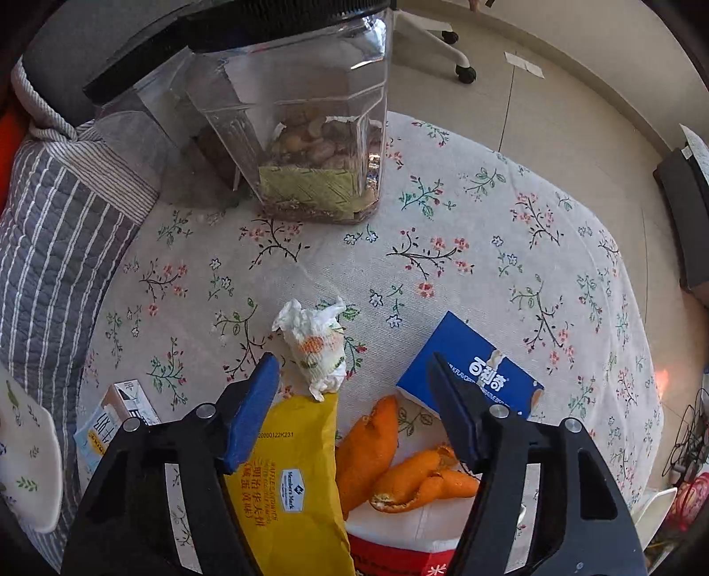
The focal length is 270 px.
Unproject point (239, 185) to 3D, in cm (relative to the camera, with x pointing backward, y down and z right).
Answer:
(-19.0, -8.1, -9.0)

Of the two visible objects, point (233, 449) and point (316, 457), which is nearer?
point (233, 449)

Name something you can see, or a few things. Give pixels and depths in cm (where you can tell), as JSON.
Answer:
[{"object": "yellow snack wrapper", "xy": [288, 479], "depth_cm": 10.8}, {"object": "red-and-white pack", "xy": [390, 550]}, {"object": "blue box", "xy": [474, 372], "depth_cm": 14.6}, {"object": "small milk carton", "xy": [111, 421]}, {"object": "crumpled tissue", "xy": [317, 346], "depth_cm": 14.7}, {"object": "floral tablecloth", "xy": [488, 231], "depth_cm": 18.6}]

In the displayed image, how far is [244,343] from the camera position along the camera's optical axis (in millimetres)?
173

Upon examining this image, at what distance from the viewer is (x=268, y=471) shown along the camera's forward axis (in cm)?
11.4

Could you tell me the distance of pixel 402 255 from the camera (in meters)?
0.184

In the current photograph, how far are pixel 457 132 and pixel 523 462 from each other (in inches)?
26.05

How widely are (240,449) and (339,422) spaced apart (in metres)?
0.103

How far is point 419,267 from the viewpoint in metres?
0.181

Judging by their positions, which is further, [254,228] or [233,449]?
[254,228]

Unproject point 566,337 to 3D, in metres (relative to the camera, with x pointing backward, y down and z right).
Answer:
(-0.165, 0.037, 0.166)

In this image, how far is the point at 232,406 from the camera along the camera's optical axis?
0.077 meters

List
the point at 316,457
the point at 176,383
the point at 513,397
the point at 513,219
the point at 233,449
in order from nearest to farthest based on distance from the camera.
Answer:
1. the point at 233,449
2. the point at 316,457
3. the point at 513,397
4. the point at 176,383
5. the point at 513,219

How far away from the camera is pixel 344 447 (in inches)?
5.68

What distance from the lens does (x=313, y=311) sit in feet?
0.515

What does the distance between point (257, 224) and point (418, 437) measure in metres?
0.189

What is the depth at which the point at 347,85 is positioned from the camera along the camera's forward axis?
3.43 inches

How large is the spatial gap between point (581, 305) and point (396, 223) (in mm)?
171
